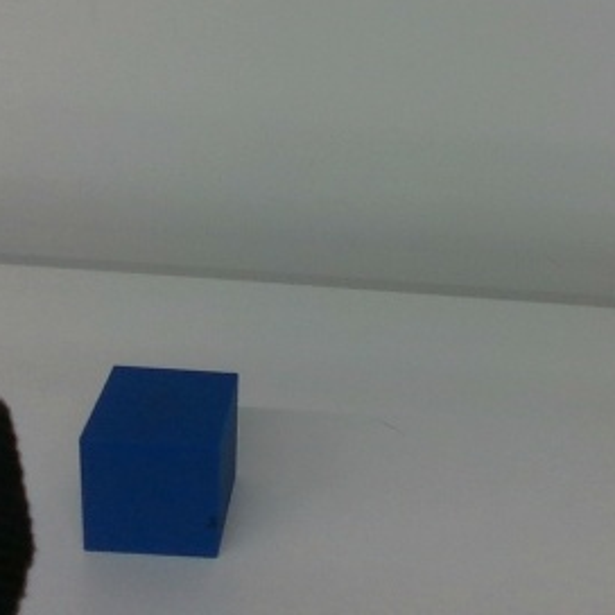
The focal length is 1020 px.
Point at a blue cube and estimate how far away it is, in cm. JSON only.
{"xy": [161, 432], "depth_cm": 37.2}
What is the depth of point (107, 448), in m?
0.37
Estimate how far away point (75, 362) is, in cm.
50.9
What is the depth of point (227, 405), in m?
0.39
